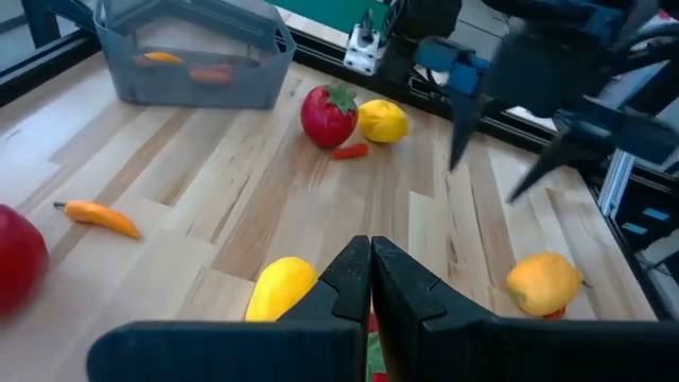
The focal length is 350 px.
**Does a 10 centimeters opening suffice to grasp the red fruit at (329, 106) across its width? Answer yes or no.**
Yes

**How far should the jaws open to grab the yellow fruit at (543, 279), in cm? Just the number.**
6.4

**Which has the larger depth value, the red fruit at (329, 106) or the grey bin?**
grey bin

